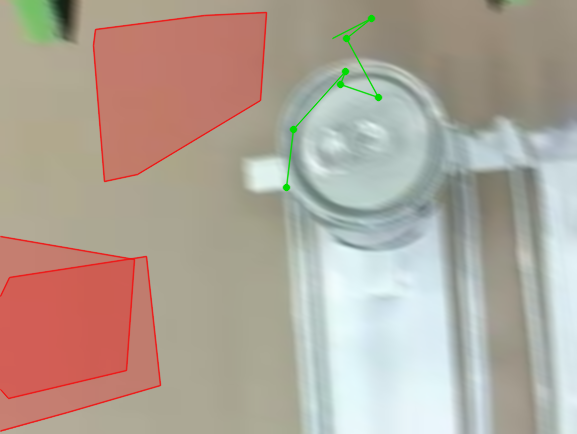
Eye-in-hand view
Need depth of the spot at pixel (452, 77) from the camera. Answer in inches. Roughly 15.2 in.
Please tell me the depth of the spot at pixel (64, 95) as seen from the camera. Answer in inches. 16.4 in or so.
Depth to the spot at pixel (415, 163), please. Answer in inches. I'd say 9.3 in.
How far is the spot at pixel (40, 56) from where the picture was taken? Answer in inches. It's roughly 16.6 in from the lens.
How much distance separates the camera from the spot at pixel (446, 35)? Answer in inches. That's 15.3 in.
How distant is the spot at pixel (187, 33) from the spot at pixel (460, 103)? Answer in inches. Around 6.2 in, point to point.
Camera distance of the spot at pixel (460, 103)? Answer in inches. It's 15.1 in away.
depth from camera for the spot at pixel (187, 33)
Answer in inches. Around 16.1 in.
